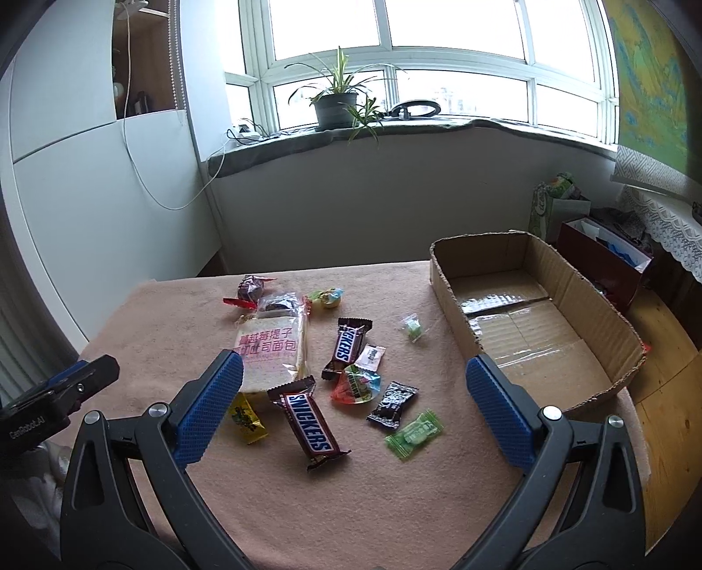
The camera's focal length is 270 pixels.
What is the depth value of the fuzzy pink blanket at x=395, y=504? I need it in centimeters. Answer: 14.6 centimeters.
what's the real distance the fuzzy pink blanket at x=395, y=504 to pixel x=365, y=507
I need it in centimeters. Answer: 2.2 centimeters.
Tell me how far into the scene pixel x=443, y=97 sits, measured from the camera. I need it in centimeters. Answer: 121.6 centimeters.
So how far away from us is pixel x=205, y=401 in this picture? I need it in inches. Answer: 2.9 inches.
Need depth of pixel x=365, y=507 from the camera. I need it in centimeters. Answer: 14.7 centimeters.
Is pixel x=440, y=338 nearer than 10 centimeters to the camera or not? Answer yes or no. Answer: No.
